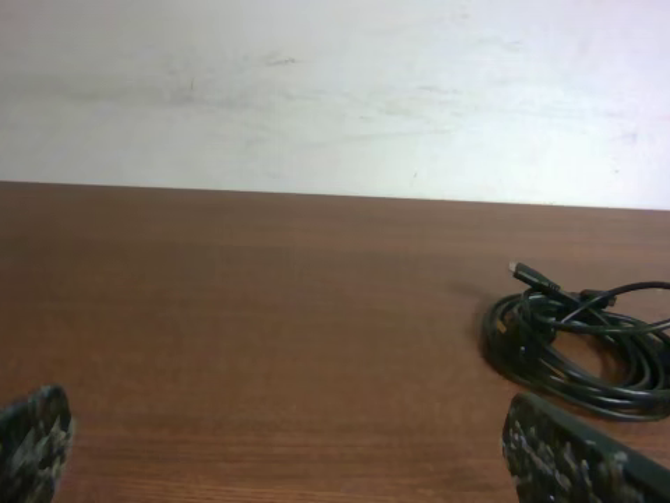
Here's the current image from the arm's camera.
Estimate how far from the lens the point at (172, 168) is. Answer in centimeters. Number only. 60.6
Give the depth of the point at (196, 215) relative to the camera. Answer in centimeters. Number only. 54.6
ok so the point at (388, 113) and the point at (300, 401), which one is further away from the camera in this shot point at (388, 113)
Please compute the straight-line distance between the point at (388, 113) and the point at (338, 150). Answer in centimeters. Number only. 7.8
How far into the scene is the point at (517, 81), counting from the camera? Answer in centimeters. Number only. 56.7
